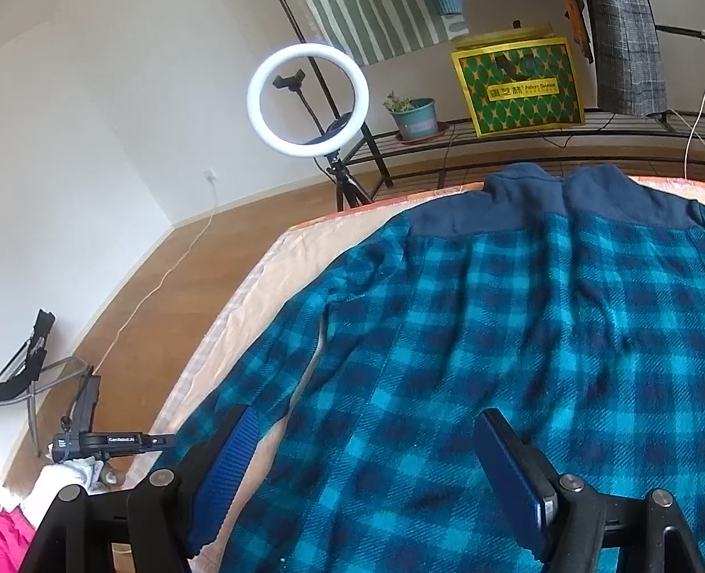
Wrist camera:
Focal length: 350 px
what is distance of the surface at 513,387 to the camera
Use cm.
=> 24.9 cm
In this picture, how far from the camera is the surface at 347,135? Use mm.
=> 675 mm
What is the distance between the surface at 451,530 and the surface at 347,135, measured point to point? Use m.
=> 0.686 m
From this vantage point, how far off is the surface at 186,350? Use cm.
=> 118.9 cm
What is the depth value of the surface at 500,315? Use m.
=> 0.307 m
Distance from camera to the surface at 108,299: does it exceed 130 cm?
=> yes
